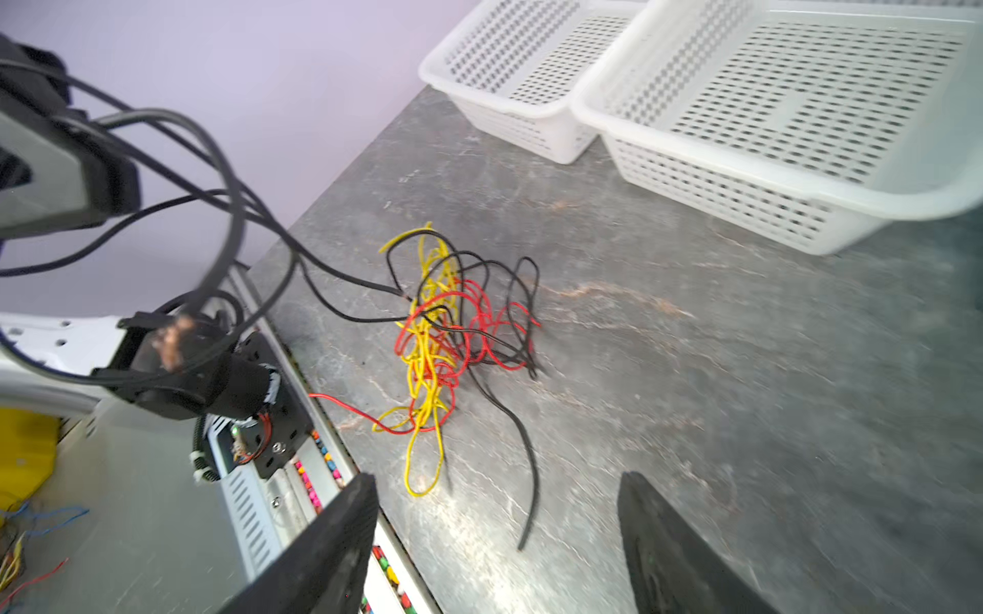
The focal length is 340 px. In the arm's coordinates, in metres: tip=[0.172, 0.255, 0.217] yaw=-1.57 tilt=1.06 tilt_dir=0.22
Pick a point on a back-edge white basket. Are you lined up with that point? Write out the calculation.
Back-edge white basket: at (793, 116)
Where the gripper would land if lowered vertically: (591, 511)
Offset right in the picture ≈ 0.242 m
Offset up in the picture ≈ 0.308 m
Picture right, in the arm's axes = (cos(yaw), sin(yaw)) = (cos(-1.57), sin(-1.57)) = (0.001, -1.000)
Picture up, in the arm's axes = (-sin(yaw), cos(yaw)) = (1.000, 0.001)
Move = offset right · picture right + offset up · picture up = 0.242 · (0.001, -1.000) + 0.308 · (1.000, 0.001) = (0.308, -0.242) m
New position = tip + move = (0.172, 0.255) + (0.308, -0.242) = (0.480, 0.013) m
Length of the move = √(0.308² + (-0.242)²) = 0.392 m
Lined up (within 0.02 m)? 0.392 ≥ 0.02, so no
